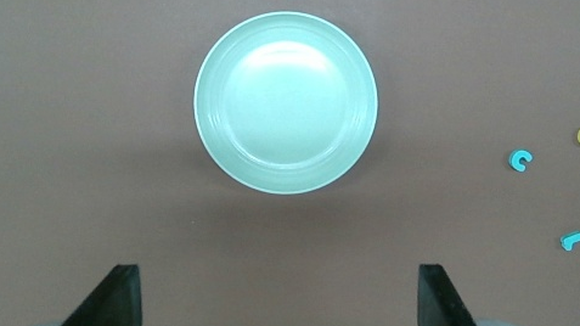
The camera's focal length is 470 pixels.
How deep is the plate at (286,88) relative to the fingertips, in the gripper's pointing direction?
(A) 12.3 centimetres
(B) 36.6 centimetres
(C) 21.2 centimetres
(D) 63.1 centimetres
Answer:
(B)
Along the gripper frame's vertical axis, how far is the plate at (286,88) from where the gripper points?
(A) up 4.0 centimetres
(B) down 4.0 centimetres
Answer:
(A)
